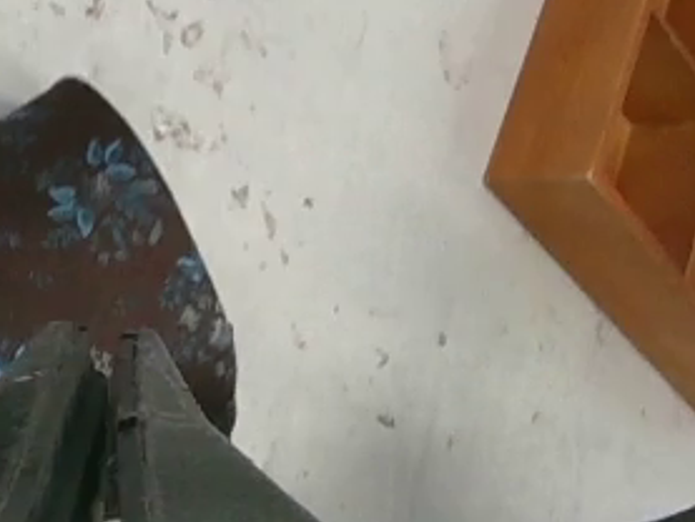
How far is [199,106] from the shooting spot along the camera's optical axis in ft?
1.149

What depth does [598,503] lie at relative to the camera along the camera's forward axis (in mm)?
544

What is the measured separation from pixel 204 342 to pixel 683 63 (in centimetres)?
31.8

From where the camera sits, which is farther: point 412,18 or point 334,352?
point 412,18

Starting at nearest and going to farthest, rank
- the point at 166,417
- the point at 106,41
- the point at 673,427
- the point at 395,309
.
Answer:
the point at 166,417 < the point at 106,41 < the point at 395,309 < the point at 673,427

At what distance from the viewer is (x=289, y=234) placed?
38.4cm

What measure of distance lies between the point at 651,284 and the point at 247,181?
21.4cm

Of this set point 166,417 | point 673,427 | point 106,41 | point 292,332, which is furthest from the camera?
point 673,427

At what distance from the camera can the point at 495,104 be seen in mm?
475

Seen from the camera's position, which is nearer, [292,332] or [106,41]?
[106,41]

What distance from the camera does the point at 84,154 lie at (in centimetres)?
24.5

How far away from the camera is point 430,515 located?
1.466 ft

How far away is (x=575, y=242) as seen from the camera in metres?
0.490

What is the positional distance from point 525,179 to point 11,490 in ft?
1.269

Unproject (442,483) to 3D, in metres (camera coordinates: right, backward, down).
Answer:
(0.036, -0.454, 0.089)

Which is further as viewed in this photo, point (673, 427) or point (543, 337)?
point (673, 427)

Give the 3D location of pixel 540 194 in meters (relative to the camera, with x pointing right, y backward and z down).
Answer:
(0.076, -0.463, -0.027)

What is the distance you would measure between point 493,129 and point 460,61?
0.035 metres

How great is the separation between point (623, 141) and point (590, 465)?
153 mm

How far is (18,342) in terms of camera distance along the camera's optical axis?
0.226 metres

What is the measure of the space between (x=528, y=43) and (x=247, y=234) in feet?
0.616

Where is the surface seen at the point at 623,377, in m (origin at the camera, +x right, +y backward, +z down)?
(0.129, -0.562, 0.056)

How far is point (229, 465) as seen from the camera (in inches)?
3.70
